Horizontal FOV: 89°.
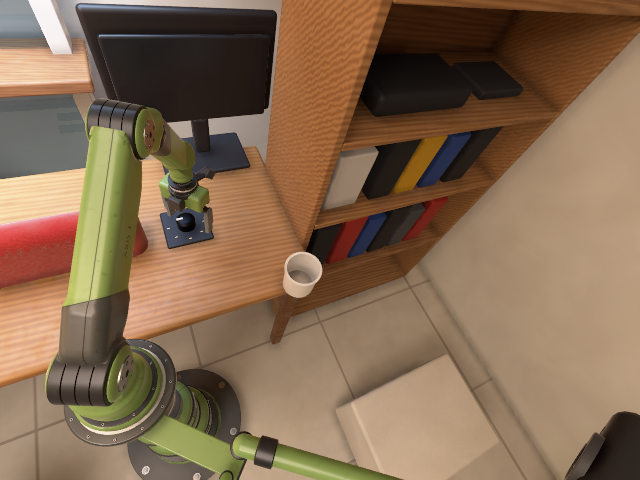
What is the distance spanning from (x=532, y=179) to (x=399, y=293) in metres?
0.895

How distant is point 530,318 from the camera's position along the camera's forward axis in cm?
143.6

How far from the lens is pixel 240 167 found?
3.721 feet

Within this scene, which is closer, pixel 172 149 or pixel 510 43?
pixel 172 149

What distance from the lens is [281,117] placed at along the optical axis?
916 mm

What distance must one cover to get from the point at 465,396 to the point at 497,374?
1.435ft

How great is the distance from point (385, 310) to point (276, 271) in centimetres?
101.6

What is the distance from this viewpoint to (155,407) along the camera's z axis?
551 millimetres

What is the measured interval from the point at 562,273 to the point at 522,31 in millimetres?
882

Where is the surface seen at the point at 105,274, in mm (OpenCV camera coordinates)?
(-266, 43, 403)

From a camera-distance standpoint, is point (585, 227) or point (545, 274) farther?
point (545, 274)

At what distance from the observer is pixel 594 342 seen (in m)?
1.224

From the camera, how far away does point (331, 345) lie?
1629 mm

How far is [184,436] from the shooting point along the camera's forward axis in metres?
0.557

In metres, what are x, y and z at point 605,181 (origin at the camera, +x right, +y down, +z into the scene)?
(0.944, -0.193, 1.072)

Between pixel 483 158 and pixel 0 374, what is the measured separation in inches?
61.54

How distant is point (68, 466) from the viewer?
118.3 centimetres

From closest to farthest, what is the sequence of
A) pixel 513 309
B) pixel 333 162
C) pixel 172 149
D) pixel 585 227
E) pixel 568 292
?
pixel 172 149 → pixel 333 162 → pixel 585 227 → pixel 568 292 → pixel 513 309

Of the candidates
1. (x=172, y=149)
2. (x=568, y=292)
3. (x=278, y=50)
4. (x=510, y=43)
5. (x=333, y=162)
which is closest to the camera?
(x=172, y=149)

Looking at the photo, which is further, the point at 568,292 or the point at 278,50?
the point at 568,292

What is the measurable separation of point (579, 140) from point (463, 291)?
89.9 cm

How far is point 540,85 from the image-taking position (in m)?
1.027

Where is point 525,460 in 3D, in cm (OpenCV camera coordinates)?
(97.0, 104.1, 153.2)
